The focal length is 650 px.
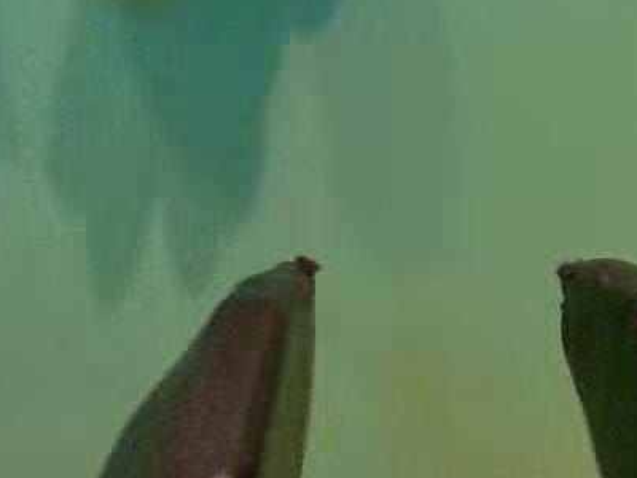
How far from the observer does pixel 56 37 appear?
0.166 meters

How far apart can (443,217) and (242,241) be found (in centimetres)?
5.4

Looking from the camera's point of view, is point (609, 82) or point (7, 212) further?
point (7, 212)

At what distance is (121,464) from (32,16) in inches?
5.35

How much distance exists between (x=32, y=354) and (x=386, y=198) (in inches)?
4.79

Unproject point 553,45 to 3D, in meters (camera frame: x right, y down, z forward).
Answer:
(0.053, -0.044, 0.138)

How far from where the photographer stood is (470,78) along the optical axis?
145mm

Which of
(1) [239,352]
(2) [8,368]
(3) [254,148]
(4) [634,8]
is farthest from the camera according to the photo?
(2) [8,368]

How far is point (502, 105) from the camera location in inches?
5.73

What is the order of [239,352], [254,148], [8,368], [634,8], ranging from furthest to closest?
[8,368] → [254,148] → [634,8] → [239,352]

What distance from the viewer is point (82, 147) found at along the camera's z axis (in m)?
0.176

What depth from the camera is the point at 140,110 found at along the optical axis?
0.168 m

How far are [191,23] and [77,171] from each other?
5.3 centimetres

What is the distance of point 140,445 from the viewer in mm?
66

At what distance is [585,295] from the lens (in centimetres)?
8.9

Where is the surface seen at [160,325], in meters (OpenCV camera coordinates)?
(-0.045, 0.025, 0.191)

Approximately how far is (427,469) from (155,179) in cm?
10.9

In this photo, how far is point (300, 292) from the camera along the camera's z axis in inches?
3.36

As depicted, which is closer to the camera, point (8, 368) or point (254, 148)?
point (254, 148)

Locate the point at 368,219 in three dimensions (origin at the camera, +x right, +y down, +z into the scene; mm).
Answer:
(13, -5, 163)

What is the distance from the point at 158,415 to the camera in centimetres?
6.8

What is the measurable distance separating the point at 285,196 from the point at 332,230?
0.048 ft
